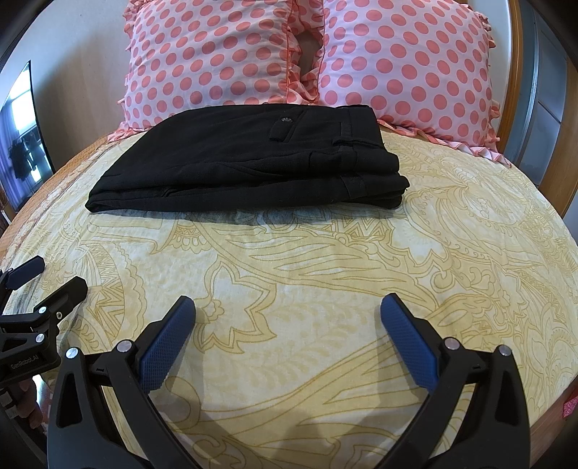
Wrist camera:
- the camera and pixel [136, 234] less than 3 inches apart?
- No
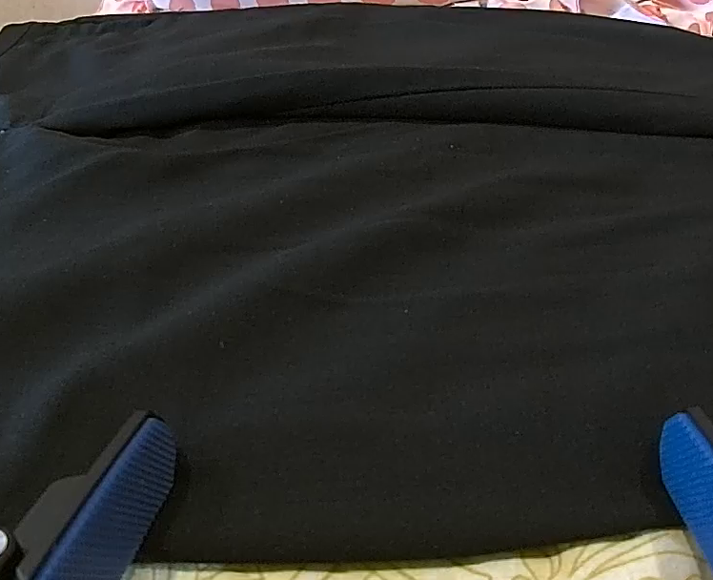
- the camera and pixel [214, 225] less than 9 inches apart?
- Yes
